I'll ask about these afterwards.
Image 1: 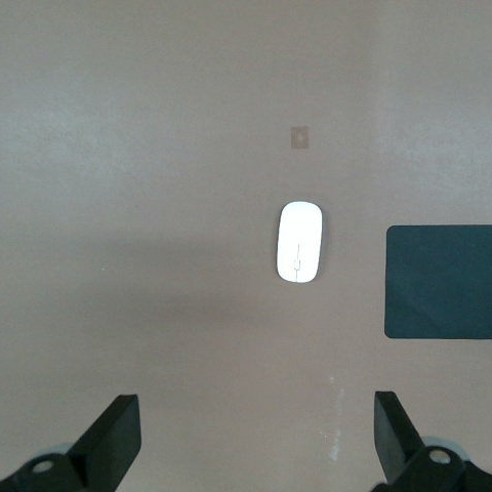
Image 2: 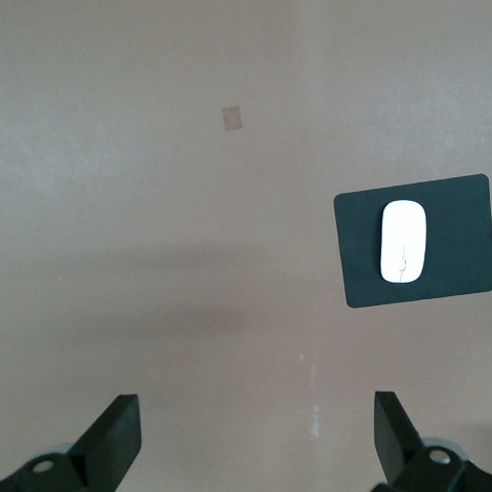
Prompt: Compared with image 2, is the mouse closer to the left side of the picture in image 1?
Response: yes

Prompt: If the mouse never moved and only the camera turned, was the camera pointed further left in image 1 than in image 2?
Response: no

